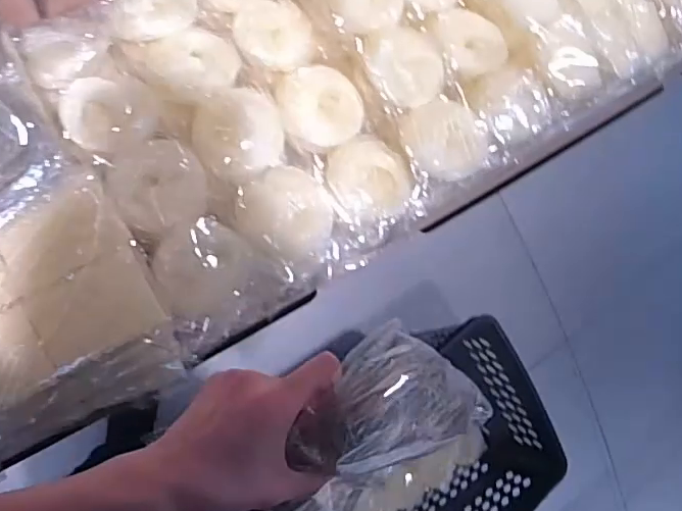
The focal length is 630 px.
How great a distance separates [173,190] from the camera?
59.5cm

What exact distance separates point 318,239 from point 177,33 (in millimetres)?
267

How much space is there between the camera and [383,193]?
0.669 meters

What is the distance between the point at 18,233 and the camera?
526 mm

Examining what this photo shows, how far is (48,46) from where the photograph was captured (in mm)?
585

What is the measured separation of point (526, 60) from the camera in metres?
0.709

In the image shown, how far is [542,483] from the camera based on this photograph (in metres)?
1.150

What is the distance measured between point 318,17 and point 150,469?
1.733ft

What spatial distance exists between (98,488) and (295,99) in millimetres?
462

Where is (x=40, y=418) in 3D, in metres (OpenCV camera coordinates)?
(-0.302, 0.167, 0.571)

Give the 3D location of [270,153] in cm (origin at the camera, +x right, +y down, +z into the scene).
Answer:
(-6.9, -10.4, 63.1)

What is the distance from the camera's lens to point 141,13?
0.611 meters

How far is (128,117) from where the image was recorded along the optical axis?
0.594 metres

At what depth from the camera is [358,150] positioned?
0.672 metres

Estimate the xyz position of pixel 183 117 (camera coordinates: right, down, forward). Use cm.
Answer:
(-15.4, -14.1, 60.9)
